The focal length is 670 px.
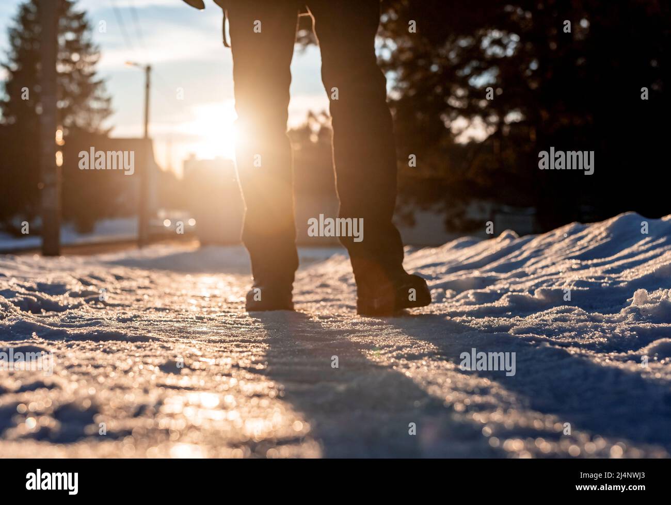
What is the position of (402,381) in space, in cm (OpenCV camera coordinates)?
(16, 31, 161)

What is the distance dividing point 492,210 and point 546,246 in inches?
770

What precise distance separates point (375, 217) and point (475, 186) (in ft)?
40.0

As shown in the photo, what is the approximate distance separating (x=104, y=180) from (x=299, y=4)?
37285 mm

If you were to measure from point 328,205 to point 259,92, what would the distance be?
3161cm

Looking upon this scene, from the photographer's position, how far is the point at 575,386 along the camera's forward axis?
1588 millimetres

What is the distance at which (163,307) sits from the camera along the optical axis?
3.40 meters

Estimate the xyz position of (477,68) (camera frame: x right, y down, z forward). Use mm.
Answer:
(2900, -3758, 13570)

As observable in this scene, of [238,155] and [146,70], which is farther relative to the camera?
[146,70]

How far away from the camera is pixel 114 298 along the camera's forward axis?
3.78 metres

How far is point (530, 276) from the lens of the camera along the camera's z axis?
3.89m

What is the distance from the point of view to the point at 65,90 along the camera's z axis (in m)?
39.8

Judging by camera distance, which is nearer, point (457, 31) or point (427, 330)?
point (427, 330)

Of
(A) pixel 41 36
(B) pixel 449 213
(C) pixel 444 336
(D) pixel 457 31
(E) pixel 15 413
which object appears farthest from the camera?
(B) pixel 449 213

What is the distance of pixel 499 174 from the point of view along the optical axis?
14359mm

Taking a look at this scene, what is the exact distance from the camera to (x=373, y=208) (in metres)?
3.11

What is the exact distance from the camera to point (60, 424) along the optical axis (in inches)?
50.9

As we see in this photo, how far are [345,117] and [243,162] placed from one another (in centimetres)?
59

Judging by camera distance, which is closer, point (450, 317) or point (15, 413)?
point (15, 413)

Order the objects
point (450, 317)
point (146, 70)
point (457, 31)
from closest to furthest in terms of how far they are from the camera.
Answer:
point (450, 317) → point (457, 31) → point (146, 70)

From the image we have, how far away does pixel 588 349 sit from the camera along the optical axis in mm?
2012

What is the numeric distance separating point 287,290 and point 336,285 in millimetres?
1821

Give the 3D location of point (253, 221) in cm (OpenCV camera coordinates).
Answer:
(-41, -16, 337)
